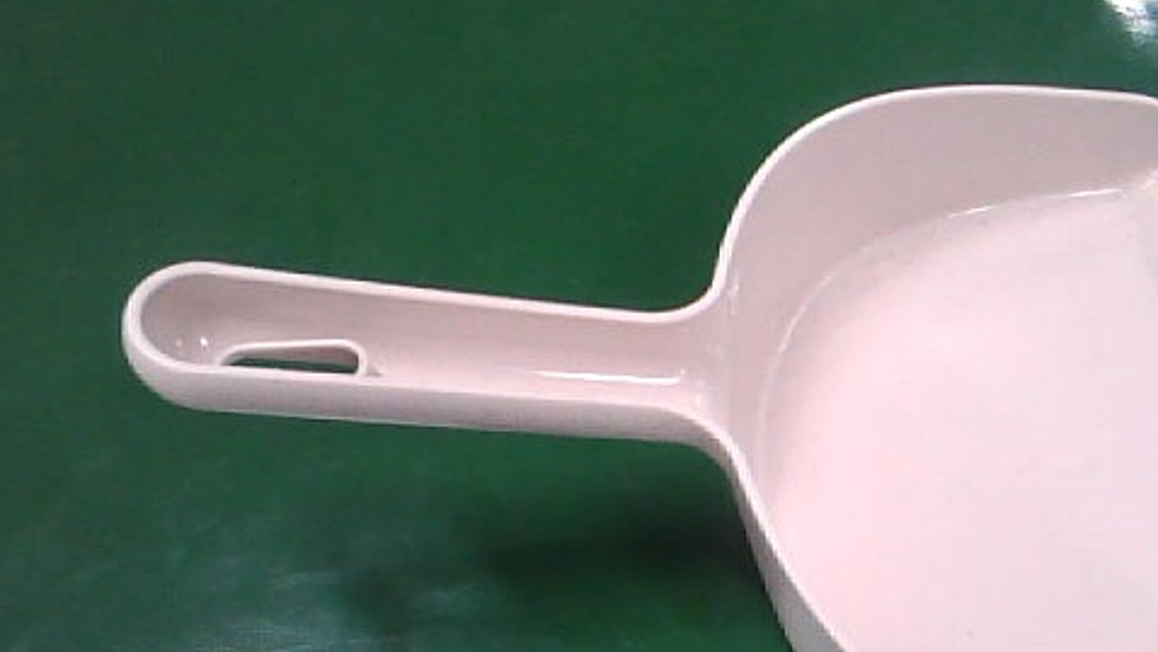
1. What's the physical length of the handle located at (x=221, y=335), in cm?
It comes to about 11.8 cm.
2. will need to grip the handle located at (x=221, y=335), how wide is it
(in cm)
That'd be about 2.9 cm.
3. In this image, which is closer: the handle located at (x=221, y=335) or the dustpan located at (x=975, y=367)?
That would be the handle.
